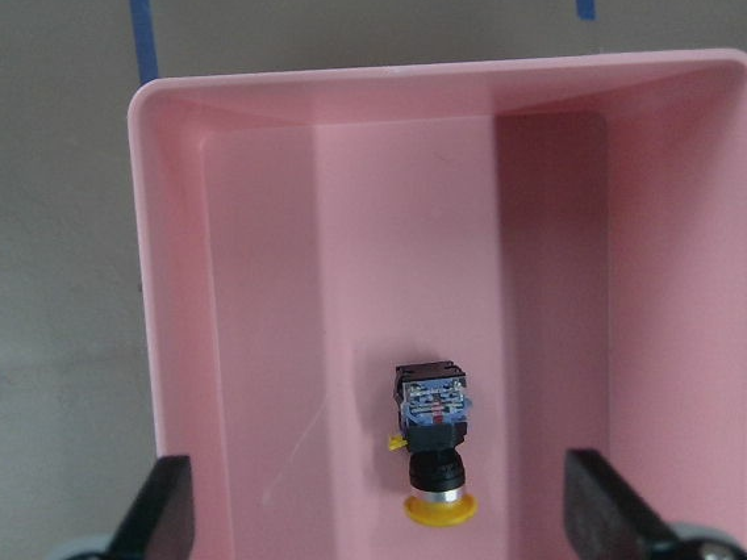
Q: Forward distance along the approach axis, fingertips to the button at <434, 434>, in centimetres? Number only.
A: 14.2
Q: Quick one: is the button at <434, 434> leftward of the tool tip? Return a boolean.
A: False
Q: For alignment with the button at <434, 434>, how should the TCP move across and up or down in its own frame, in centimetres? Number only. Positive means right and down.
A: [4.0, 5.1]
